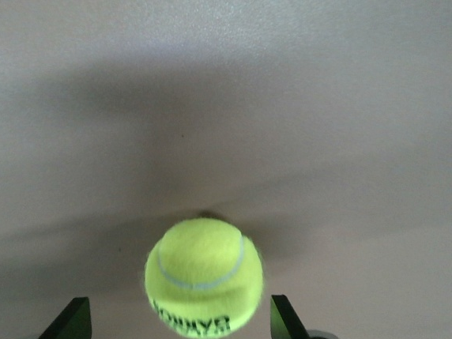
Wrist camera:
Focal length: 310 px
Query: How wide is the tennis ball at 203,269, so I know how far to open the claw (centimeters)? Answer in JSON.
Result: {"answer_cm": 6.4}
